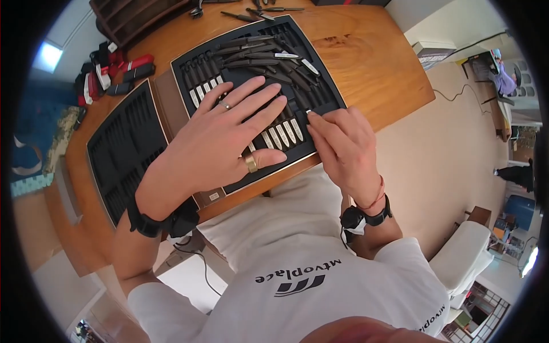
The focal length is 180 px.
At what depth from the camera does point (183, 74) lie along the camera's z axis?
21.4cm

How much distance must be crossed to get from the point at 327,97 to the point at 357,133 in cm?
9.2

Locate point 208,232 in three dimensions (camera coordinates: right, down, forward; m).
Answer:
(-0.211, 0.180, 0.465)

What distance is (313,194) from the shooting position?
448mm

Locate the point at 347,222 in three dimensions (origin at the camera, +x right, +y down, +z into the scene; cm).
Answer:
(11.6, 8.9, 28.0)

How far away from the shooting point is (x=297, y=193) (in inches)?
17.74

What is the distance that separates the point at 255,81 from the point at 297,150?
11.3 cm

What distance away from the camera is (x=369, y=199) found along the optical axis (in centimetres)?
23.6

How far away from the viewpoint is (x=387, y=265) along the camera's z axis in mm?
215

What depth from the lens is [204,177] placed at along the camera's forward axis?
0.172 meters

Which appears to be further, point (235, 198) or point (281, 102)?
point (235, 198)

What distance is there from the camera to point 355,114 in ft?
0.686

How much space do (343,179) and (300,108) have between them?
0.389ft

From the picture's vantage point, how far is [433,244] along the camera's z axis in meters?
1.145

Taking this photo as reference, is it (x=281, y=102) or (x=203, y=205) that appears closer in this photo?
(x=281, y=102)

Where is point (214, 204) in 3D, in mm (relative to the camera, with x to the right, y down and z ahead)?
(-103, 52, 258)

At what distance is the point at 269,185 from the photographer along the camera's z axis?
264 mm

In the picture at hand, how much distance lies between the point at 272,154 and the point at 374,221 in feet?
0.738

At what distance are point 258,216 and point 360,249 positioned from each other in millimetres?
289

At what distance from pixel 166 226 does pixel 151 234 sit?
0.083ft
